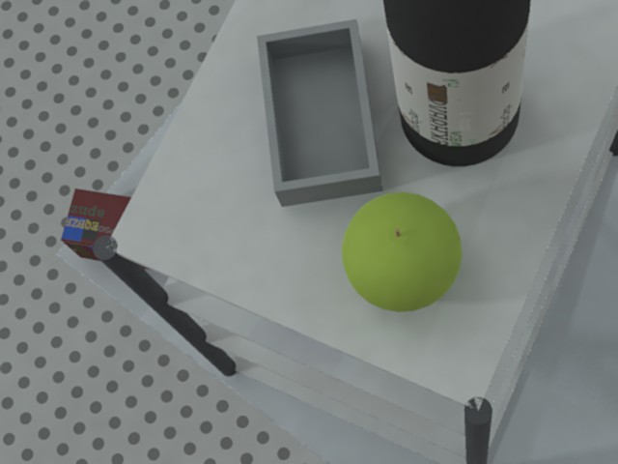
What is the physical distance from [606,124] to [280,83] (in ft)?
0.994

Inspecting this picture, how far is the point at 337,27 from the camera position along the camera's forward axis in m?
0.840

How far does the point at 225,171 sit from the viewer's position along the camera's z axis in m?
0.853

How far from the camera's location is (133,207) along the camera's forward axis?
85.4 cm

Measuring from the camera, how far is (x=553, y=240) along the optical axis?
95.7cm

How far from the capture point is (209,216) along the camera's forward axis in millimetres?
844

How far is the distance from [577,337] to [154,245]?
57.7 cm

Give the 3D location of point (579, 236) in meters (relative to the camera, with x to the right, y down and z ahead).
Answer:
(0.303, 0.005, 1.272)

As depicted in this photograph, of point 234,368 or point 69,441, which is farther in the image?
point 69,441

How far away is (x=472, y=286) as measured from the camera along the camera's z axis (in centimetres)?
80.0

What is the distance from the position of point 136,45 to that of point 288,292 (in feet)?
5.397

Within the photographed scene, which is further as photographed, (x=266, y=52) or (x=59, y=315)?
(x=59, y=315)

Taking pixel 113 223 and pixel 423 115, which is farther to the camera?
pixel 113 223

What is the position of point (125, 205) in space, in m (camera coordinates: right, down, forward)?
(-0.207, -0.030, 1.281)

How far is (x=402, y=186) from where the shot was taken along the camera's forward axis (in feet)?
2.725

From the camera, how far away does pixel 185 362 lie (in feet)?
7.028

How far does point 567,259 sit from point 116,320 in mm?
1146
